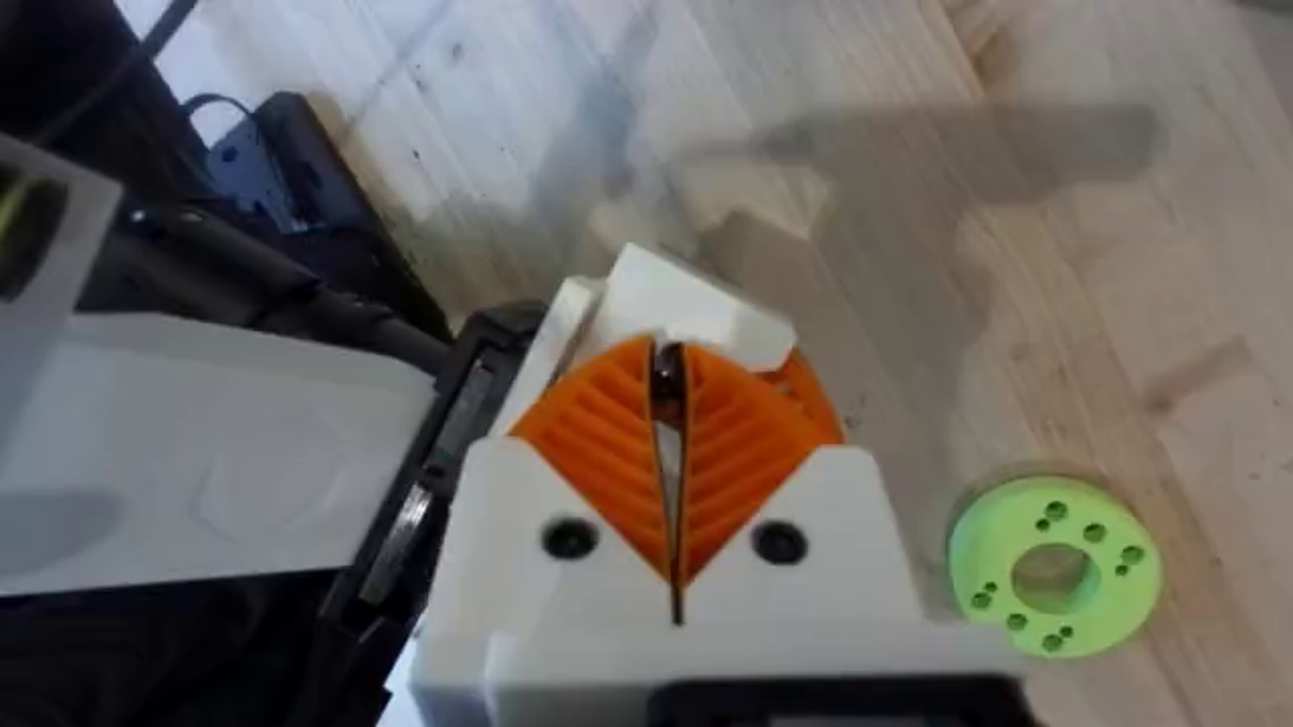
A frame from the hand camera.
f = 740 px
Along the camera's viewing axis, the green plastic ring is 34 cm out.
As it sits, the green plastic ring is 2 cm tall.
